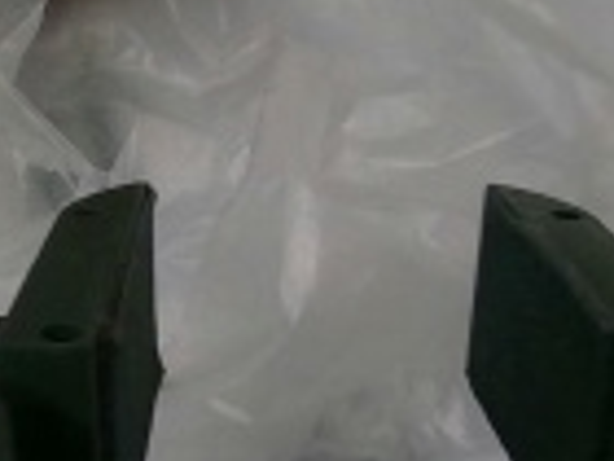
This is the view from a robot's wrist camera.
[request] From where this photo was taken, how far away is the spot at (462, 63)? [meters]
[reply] I'd say 0.150 m.
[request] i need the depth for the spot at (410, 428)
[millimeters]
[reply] 117 mm from the camera.
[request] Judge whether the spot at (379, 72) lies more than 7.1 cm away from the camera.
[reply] yes
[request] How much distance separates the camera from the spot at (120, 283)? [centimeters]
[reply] Depth: 8.0 cm.
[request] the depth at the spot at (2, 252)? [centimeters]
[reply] It's 13.6 cm away.
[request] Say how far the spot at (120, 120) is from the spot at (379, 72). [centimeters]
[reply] About 4.1 cm.
